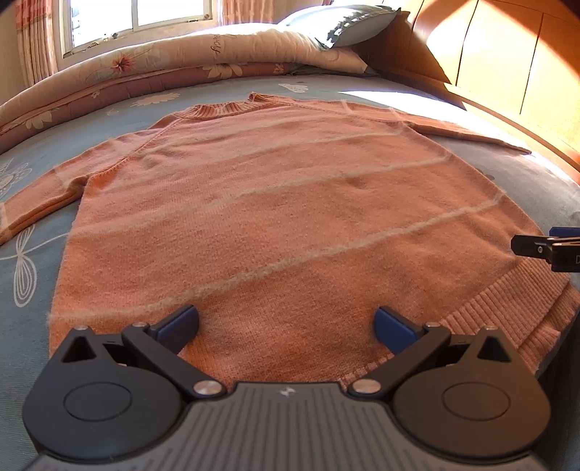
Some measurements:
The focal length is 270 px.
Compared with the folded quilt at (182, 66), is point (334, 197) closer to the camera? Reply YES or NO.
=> YES
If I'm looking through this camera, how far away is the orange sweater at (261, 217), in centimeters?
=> about 20.9 centimeters
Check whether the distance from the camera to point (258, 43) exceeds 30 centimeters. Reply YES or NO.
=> YES
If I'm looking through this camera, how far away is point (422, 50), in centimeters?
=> about 71.3 centimeters
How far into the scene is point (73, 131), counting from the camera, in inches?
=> about 19.3 inches
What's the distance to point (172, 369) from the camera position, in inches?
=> about 2.6 inches
